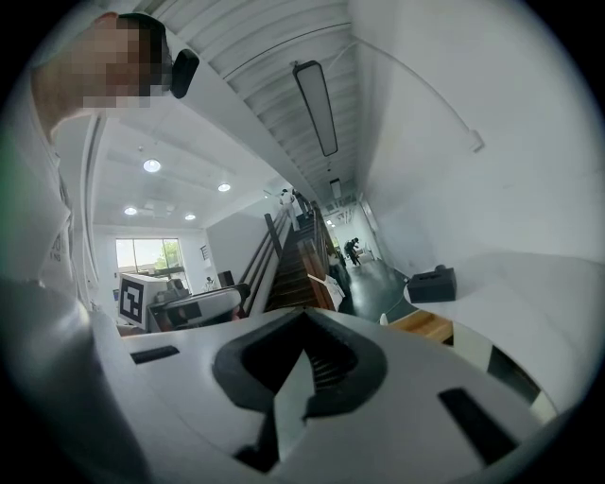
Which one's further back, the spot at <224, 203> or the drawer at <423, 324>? the spot at <224, 203>
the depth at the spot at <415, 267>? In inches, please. I'd estimate 71.4 inches.
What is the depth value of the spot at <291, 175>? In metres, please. 2.280 metres from the camera.
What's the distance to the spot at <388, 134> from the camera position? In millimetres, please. Around 1110 millimetres.
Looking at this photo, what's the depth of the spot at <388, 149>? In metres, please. Around 1.271 metres.
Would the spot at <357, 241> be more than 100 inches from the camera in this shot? yep
